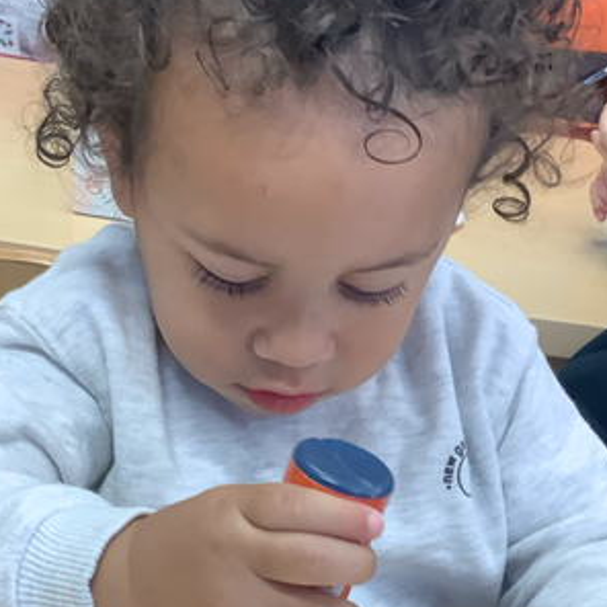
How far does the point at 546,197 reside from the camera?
5.12ft

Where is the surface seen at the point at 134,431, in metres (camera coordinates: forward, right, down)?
(0.69, -0.12, 0.09)

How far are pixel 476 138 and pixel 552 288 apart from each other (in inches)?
26.5

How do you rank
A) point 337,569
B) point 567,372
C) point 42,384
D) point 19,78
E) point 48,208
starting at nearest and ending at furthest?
point 337,569 → point 42,384 → point 567,372 → point 48,208 → point 19,78

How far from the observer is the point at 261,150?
51cm

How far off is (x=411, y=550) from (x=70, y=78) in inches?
16.1

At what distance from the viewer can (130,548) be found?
0.49m

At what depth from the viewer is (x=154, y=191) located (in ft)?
1.88

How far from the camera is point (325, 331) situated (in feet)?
1.79

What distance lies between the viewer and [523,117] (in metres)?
0.67

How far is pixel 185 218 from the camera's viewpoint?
1.78 ft

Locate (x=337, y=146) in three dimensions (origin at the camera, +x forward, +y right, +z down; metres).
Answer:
(0.51, 0.02, -0.08)

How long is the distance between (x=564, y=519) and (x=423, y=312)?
186 millimetres

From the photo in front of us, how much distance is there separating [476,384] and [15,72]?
4.26 feet

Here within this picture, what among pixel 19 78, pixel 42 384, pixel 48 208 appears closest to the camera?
pixel 42 384

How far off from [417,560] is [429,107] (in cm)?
35

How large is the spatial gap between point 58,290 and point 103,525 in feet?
0.76

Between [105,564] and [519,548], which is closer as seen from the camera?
[105,564]

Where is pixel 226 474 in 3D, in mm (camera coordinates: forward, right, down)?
(713, -55, 123)

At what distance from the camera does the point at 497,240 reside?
1.34 metres

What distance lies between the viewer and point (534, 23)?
25.1 inches

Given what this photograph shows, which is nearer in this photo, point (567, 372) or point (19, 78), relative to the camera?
point (567, 372)
